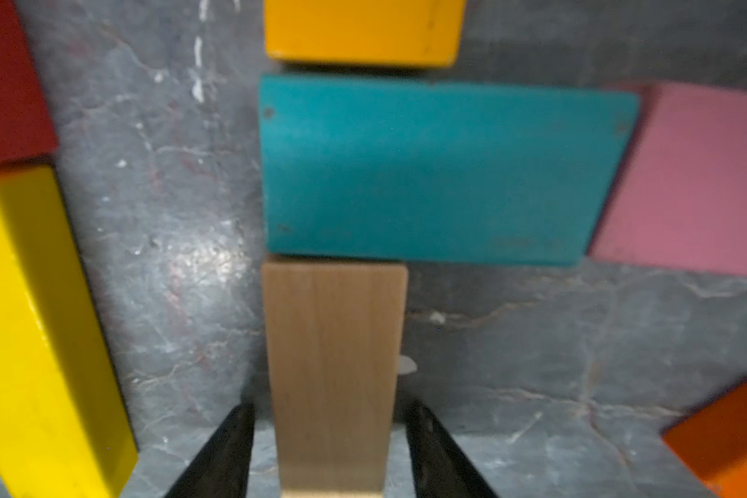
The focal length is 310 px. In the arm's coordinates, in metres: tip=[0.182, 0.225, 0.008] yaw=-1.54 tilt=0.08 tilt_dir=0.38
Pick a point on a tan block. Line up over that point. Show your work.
Tan block: at (332, 372)
Going straight down, the gripper lands at: (341, 419)
Error right in the image: about -0.001 m
Error up in the image: about 0.029 m
Image right, in the arm's axes = (cos(yaw), sin(yaw)) = (cos(-1.54), sin(-1.54)) = (0.031, -1.000)
Image up, in the arm's axes = (-sin(yaw), cos(yaw)) = (1.000, 0.031)
Move = error right * image right + error up * image up = -0.001 * (0.031, -1.000) + 0.029 * (1.000, 0.031) = (0.029, 0.002) m
Goal = tip + move = (0.182, 0.225) + (0.029, 0.002) = (0.211, 0.227) m
Length of the move = sqrt(0.029^2 + 0.002^2) = 0.029 m
Lined up before the move (within 0.02 m)? 0.029 >= 0.02, so no
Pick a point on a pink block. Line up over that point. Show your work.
Pink block: at (706, 180)
Going straight down, the gripper lands at: (341, 419)
Error right in the image: about 0.063 m
Error up in the image: about 0.072 m
Image right, in the arm's axes = (cos(yaw), sin(yaw)) = (cos(-1.54), sin(-1.54)) = (0.031, -1.000)
Image up, in the arm's axes = (-sin(yaw), cos(yaw)) = (1.000, 0.031)
Move = error right * image right + error up * image up = 0.063 * (0.031, -1.000) + 0.072 * (1.000, 0.031) = (0.074, -0.061) m
Goal = tip + move = (0.182, 0.225) + (0.074, -0.061) = (0.256, 0.164) m
Length of the move = sqrt(0.074^2 + (-0.061)^2) = 0.096 m
Lined up before the move (within 0.02 m)? 0.096 >= 0.02, so no
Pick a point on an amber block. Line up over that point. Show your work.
Amber block: at (364, 12)
Going straight down, the gripper lands at: (341, 419)
Error right in the image: about 0.004 m
Error up in the image: about 0.095 m
Image right, in the arm's axes = (cos(yaw), sin(yaw)) = (cos(-1.54), sin(-1.54)) = (0.031, -1.000)
Image up, in the arm's axes = (-sin(yaw), cos(yaw)) = (1.000, 0.031)
Move = error right * image right + error up * image up = 0.004 * (0.031, -1.000) + 0.095 * (1.000, 0.031) = (0.095, -0.001) m
Goal = tip + move = (0.182, 0.225) + (0.095, -0.001) = (0.277, 0.224) m
Length of the move = sqrt(0.095^2 + (-0.001)^2) = 0.095 m
Lined up before the move (within 0.02 m)? 0.095 >= 0.02, so no
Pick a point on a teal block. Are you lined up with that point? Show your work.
Teal block: at (436, 171)
Going straight down, the gripper lands at: (341, 419)
Error right in the image: about 0.016 m
Error up in the image: about 0.074 m
Image right, in the arm's axes = (cos(yaw), sin(yaw)) = (cos(-1.54), sin(-1.54)) = (0.031, -1.000)
Image up, in the arm's axes = (-sin(yaw), cos(yaw)) = (1.000, 0.031)
Move = error right * image right + error up * image up = 0.016 * (0.031, -1.000) + 0.074 * (1.000, 0.031) = (0.074, -0.014) m
Goal = tip + move = (0.182, 0.225) + (0.074, -0.014) = (0.256, 0.211) m
Length of the move = sqrt(0.074^2 + (-0.014)^2) = 0.075 m
Lined up (within 0.02 m)? 0.075 >= 0.02, so no
